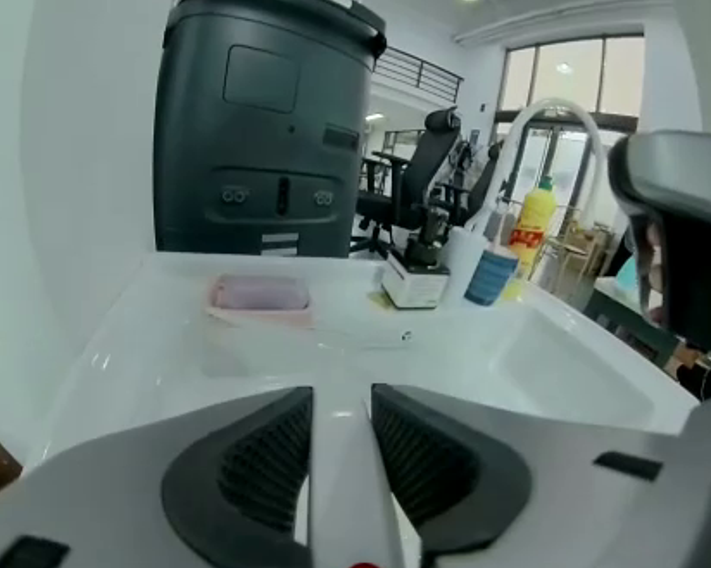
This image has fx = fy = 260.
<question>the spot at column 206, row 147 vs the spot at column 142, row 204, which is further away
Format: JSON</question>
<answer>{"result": "spot at column 206, row 147"}</answer>
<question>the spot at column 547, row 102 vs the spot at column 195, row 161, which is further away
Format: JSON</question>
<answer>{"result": "spot at column 195, row 161"}</answer>
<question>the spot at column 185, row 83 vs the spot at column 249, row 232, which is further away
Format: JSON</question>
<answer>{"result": "spot at column 249, row 232"}</answer>
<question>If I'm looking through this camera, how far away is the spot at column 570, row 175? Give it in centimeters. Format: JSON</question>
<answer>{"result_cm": 386.2}</answer>
